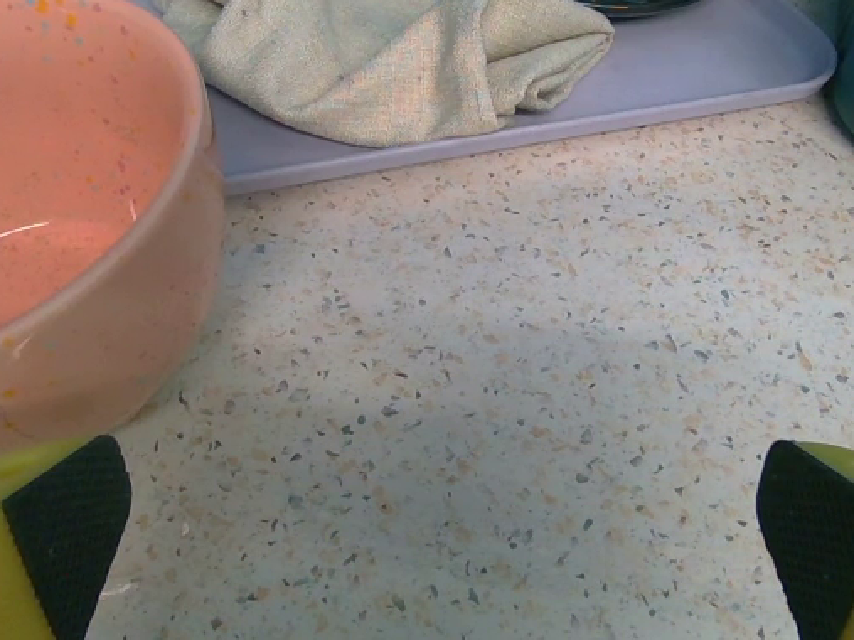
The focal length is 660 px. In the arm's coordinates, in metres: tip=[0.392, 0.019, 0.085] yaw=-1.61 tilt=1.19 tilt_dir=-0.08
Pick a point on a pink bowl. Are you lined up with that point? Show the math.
Pink bowl: pixel (44, 219)
Going straight down, the gripper lands at: (416, 599)
Error right in the image ≈ -0.115 m
Error up in the image ≈ 0.095 m
Image right, in the arm's axes = (cos(yaw), sin(yaw)) = (cos(-1.61), sin(-1.61)) = (-0.039, -0.999)
Image up, in the arm's axes = (-sin(yaw), cos(yaw)) = (0.999, -0.039)
Move = error right · image right + error up · image up = -0.115 · (-0.039, -0.999) + 0.095 · (0.999, -0.039) = (0.099, 0.111) m
New position = tip + move = (0.392, 0.019) + (0.099, 0.111) = (0.491, 0.130) m
Length of the move = √(0.099² + 0.111²) = 0.149 m
Lined up (within 0.02 m)? 0.149 ≥ 0.02, so no
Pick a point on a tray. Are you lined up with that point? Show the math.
Tray: pixel (703, 51)
Going straight down, the gripper lands at: (416, 599)
Error right in the image ≈ 0.121 m
Error up in the image ≈ 0.217 m
Image right, in the arm's axes = (cos(yaw), sin(yaw)) = (cos(-1.61), sin(-1.61)) = (-0.039, -0.999)
Image up, in the arm's axes = (-sin(yaw), cos(yaw)) = (0.999, -0.039)
Move = error right · image right + error up · image up = 0.121 · (-0.039, -0.999) + 0.217 · (0.999, -0.039) = (0.212, -0.129) m
New position = tip + move = (0.392, 0.019) + (0.212, -0.129) = (0.604, -0.110) m
Length of the move = √(0.212² + (-0.129)²) = 0.248 m
Lined up (within 0.02 m)? 0.248 ≥ 0.02, so no
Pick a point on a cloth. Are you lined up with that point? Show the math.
Cloth: pixel (347, 2)
Going straight down, the gripper lands at: (416, 599)
Error right in the image ≈ -0.035 m
Error up in the image ≈ 0.209 m
Image right, in the arm's axes = (cos(yaw), sin(yaw)) = (cos(-1.61), sin(-1.61)) = (-0.039, -0.999)
Image up, in the arm's axes = (-sin(yaw), cos(yaw)) = (0.999, -0.039)
Move = error right · image right + error up · image up = -0.035 · (-0.039, -0.999) + 0.209 · (0.999, -0.039) = (0.210, 0.027) m
New position = tip + move = (0.392, 0.019) + (0.210, 0.027) = (0.602, 0.046) m
Length of the move = √(0.210² + 0.027²) = 0.212 m
Lined up (within 0.02 m)? 0.212 ≥ 0.02, so no
